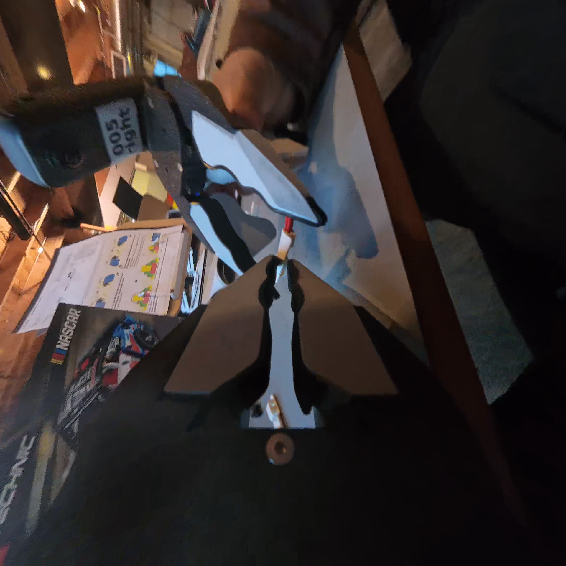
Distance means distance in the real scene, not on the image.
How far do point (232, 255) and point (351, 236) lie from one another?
3.40 inches

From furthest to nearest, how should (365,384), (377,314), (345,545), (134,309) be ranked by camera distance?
(134,309), (377,314), (365,384), (345,545)

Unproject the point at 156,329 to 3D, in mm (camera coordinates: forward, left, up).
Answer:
(493, 263, -96)

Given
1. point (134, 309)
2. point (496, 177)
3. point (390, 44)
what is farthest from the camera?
point (390, 44)

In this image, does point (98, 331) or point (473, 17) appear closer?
point (473, 17)

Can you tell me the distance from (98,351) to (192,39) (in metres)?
1.04

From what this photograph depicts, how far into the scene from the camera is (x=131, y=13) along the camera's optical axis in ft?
14.54

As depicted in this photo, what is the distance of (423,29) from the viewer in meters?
0.58

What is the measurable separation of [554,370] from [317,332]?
185 mm

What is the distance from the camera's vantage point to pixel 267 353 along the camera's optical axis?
0.08 meters

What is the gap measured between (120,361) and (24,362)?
655.4 centimetres

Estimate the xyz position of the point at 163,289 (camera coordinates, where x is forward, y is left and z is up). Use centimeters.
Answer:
(61.0, 30.8, -1.6)

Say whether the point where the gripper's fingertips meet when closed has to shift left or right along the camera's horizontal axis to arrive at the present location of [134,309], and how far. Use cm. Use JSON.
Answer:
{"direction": "left", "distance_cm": 36.7}

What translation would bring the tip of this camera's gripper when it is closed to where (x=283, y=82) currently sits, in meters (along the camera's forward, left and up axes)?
(0.041, -0.001, 0.148)

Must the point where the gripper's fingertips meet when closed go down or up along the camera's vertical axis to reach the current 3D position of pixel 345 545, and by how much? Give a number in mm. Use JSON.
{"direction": "down", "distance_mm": 57}

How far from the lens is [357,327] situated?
0.280 ft

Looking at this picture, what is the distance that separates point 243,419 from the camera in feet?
0.70

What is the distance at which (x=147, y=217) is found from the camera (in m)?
2.02

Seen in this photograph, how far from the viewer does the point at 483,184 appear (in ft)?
0.57

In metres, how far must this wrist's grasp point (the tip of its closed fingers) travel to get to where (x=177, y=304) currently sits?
0.52

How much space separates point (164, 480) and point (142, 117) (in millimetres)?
220

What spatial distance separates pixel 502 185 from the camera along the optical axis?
0.16m

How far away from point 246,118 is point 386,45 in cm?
118.7

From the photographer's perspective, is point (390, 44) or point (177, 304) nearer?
point (177, 304)

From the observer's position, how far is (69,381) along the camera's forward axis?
1.320 ft

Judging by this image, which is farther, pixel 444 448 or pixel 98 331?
pixel 98 331

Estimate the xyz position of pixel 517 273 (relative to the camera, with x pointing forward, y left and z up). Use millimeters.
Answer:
(207, -204, 8)
